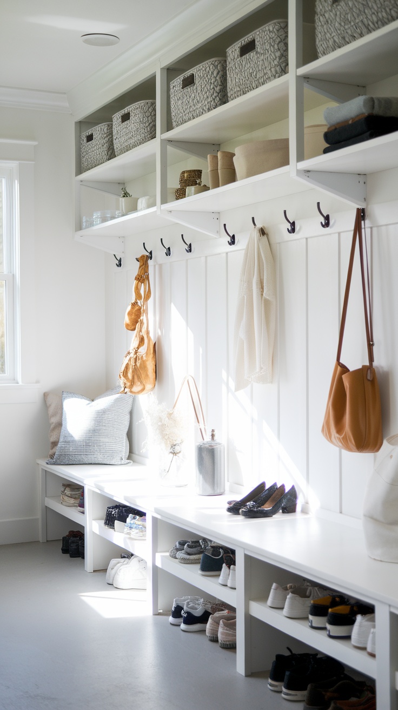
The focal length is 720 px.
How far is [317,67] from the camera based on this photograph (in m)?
2.44

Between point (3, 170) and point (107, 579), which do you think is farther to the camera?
point (3, 170)

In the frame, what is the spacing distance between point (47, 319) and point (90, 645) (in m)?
2.33

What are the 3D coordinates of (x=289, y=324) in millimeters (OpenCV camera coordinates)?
(390, -130, 3125)

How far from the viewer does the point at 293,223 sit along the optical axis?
10.0ft

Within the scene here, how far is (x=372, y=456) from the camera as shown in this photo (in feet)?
8.79

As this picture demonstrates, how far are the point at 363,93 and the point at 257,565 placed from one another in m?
1.76

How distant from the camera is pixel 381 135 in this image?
2240 millimetres

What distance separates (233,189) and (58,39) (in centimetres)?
135

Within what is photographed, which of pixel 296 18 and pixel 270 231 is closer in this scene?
pixel 296 18

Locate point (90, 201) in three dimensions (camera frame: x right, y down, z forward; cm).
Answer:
(-72, -103, 481)

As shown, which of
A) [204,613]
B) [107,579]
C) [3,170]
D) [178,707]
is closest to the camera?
[178,707]

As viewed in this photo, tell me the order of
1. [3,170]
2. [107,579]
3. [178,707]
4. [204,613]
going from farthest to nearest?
[3,170] → [107,579] → [204,613] → [178,707]

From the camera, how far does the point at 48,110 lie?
15.1 ft

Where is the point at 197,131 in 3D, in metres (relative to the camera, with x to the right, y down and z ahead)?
(-0.01, -1.02, 3.31)

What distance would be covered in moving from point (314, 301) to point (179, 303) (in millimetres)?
1199

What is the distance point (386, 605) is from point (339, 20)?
1.82 meters

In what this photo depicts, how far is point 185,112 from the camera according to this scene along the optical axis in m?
3.26

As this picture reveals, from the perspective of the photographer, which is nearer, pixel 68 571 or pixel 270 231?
pixel 270 231

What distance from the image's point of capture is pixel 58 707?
2432 millimetres

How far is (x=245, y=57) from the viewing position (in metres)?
2.83

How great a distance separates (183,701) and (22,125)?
3.54 metres

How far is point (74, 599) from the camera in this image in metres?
3.49
